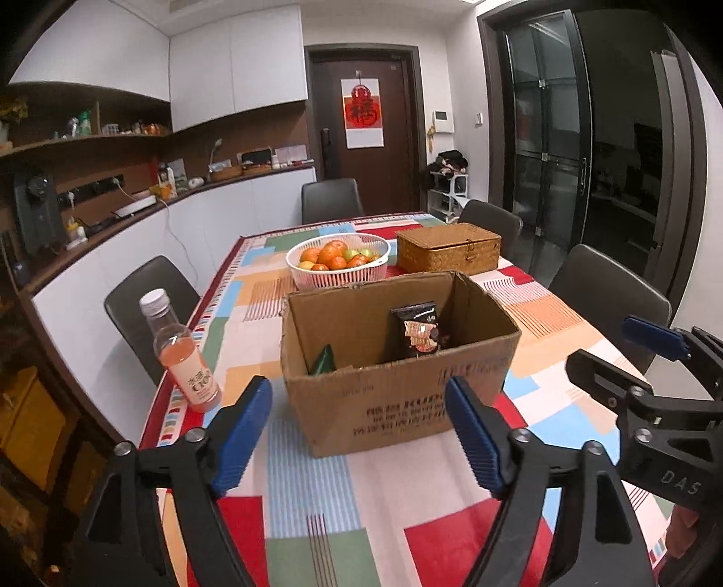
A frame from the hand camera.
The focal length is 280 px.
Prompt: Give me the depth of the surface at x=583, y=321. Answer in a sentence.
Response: It's 459 millimeters away.

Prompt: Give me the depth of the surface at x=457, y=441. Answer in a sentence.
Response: It's 301 millimeters away.

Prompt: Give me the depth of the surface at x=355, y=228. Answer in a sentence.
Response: It's 1085 millimeters away.

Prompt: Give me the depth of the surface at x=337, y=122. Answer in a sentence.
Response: It's 2014 millimeters away.

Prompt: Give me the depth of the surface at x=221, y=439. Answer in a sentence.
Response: It's 77 millimeters away.

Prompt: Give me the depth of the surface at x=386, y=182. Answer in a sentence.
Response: It's 2393 millimeters away.

